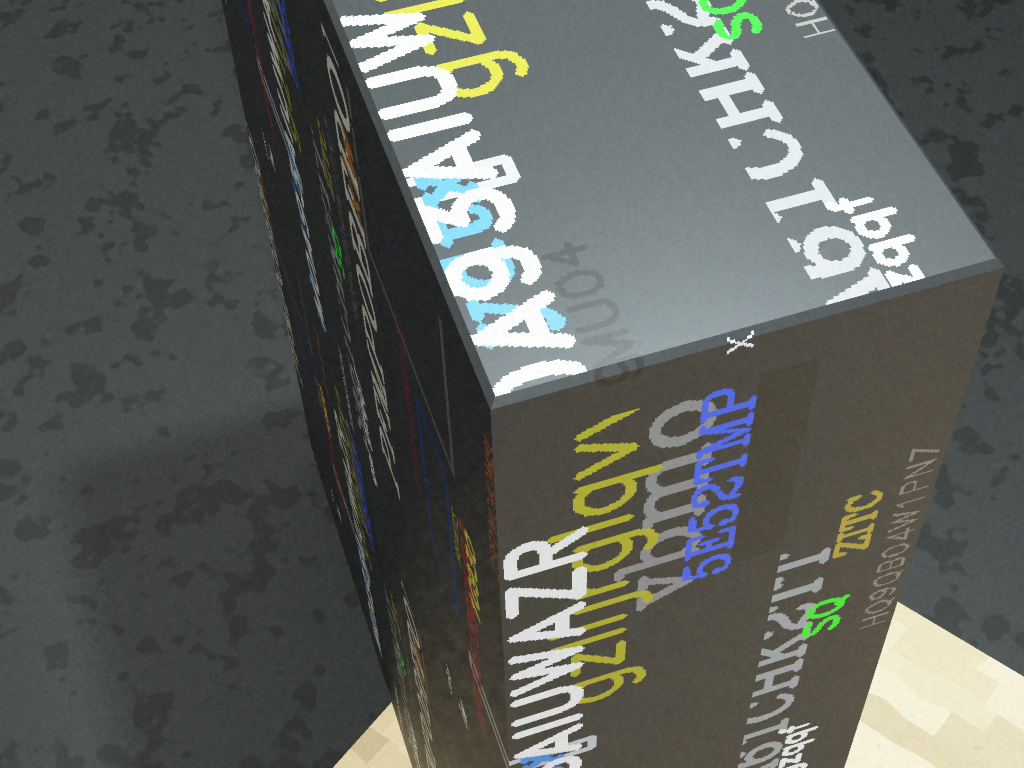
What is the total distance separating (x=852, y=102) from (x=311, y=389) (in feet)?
0.83

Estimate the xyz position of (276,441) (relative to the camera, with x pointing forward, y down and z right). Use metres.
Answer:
(0.496, 0.017, -0.071)

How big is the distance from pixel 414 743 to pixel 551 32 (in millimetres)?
243

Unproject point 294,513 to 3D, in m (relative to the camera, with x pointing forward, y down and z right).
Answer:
(0.480, 0.038, -0.063)

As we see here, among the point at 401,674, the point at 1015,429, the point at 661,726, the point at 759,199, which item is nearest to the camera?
the point at 759,199

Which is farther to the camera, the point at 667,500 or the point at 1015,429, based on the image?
the point at 1015,429

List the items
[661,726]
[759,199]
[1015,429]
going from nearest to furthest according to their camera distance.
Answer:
[759,199], [661,726], [1015,429]

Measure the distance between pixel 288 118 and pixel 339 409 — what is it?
8.1 centimetres

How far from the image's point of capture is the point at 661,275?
0.17 m

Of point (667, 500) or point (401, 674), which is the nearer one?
point (667, 500)

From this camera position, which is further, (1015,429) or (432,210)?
(1015,429)

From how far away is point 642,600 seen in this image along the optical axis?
0.20 meters

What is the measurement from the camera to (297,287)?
367mm

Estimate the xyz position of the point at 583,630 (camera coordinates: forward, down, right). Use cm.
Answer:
(19.8, 3.0, 0.9)

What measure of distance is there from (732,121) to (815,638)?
0.08m

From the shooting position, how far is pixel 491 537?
0.18m

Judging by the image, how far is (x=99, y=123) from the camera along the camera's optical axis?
0.58 meters

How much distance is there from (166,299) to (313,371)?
6.19 inches

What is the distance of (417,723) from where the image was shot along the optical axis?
367 mm

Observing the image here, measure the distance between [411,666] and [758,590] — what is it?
0.486 feet

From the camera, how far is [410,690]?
0.36 m

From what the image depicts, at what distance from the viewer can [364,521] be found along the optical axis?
1.179 ft

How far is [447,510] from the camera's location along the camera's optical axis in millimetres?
211
